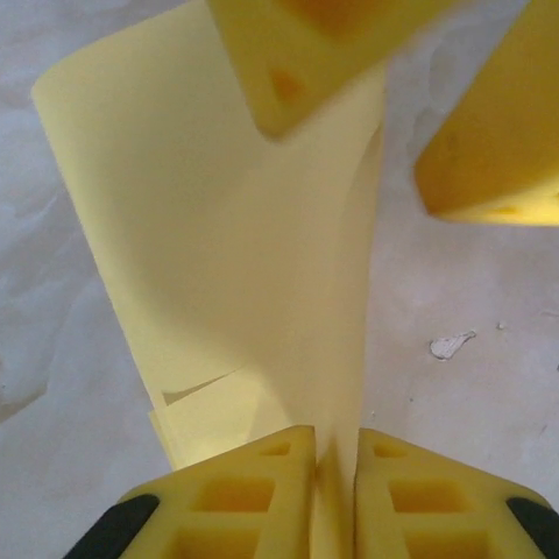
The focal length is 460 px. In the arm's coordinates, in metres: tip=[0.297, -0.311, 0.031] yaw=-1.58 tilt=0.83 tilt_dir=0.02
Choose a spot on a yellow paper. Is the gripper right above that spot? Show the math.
Yellow paper: at (228, 235)
Going straight down, the gripper lands at: (334, 452)
Gap right in the picture ≈ -0.030 m
Gap up in the picture ≈ 0.056 m
Picture right, in the arm's axes = (cos(yaw), sin(yaw)) = (cos(-1.58), sin(-1.58)) = (-0.009, -1.000)
Picture up, in the arm's axes = (-sin(yaw), cos(yaw)) = (1.000, -0.009)
Move = gap right × picture right + gap up × picture up = -0.030 × (-0.009, -1.000) + 0.056 × (1.000, -0.009) = (0.056, 0.029) m
Target = tip + move = (0.297, -0.311) + (0.056, 0.029) = (0.353, -0.282) m
Distance to move = √(0.056² + 0.029²) = 0.063 m
Lined up (within 0.02 m)? 0.063 ≥ 0.02, so no
